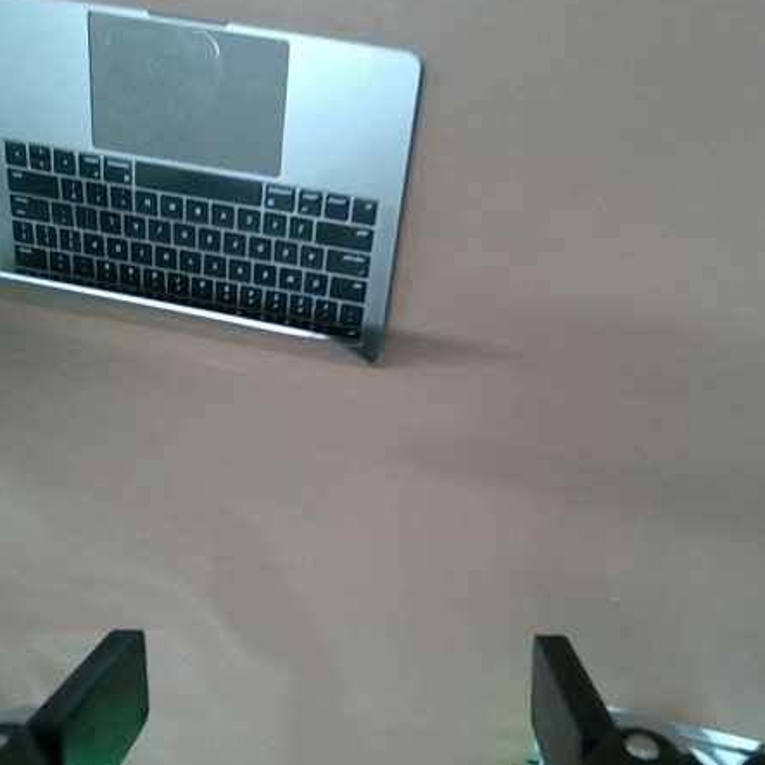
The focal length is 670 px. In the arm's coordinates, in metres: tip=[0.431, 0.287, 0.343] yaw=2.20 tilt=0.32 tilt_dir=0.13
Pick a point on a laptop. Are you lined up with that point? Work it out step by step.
Laptop: pixel (202, 170)
Spot straight below the gripper: (444, 304)
Error right in the picture: about -0.167 m
Error up in the picture: about 0.093 m
Picture right, in the arm's axes = (cos(yaw), sin(yaw)) = (cos(2.20), sin(2.20)) = (-0.589, 0.808)
Picture up, in the arm's axes = (-sin(yaw), cos(yaw)) = (-0.808, -0.589)
Move = error right * picture right + error up * picture up = -0.167 * (-0.589, 0.808) + 0.093 * (-0.808, -0.589) = (0.023, -0.190) m
New position = tip + move = (0.431, 0.287) + (0.023, -0.190) = (0.454, 0.097) m
Length of the move = sqrt(0.023^2 + (-0.190)^2) = 0.191 m
Lined up (within 0.02 m)? 0.191 >= 0.02, so no
